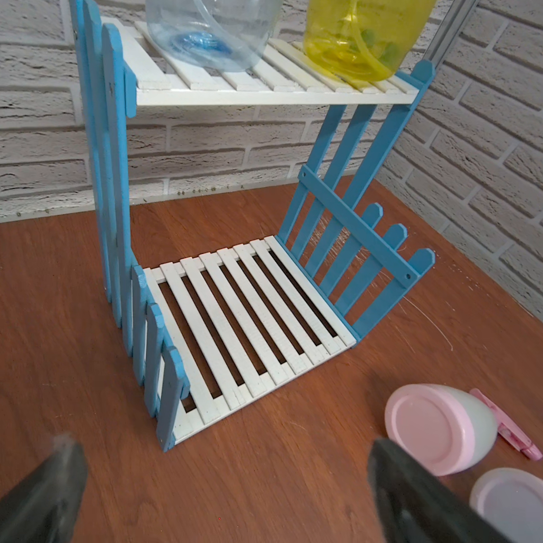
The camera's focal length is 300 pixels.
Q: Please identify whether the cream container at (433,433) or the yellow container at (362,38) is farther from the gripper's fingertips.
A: The cream container.
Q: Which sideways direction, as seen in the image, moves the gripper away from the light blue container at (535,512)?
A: Left.
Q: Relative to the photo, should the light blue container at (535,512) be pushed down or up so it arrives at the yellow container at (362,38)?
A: Up.
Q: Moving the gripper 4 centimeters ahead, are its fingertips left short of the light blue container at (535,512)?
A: Yes.
